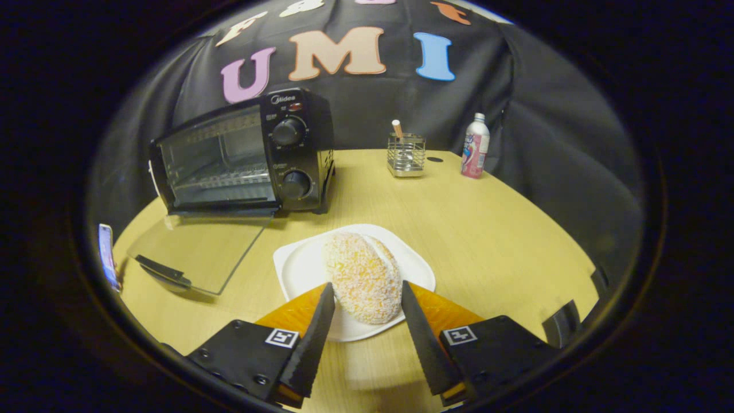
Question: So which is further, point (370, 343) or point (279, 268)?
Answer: Point (279, 268).

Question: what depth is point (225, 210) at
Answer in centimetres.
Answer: Around 24.2 cm.

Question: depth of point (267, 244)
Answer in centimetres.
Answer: Around 22.6 cm.

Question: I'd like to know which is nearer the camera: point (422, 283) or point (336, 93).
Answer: Point (422, 283).

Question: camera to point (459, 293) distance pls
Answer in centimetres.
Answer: Around 16.6 cm.

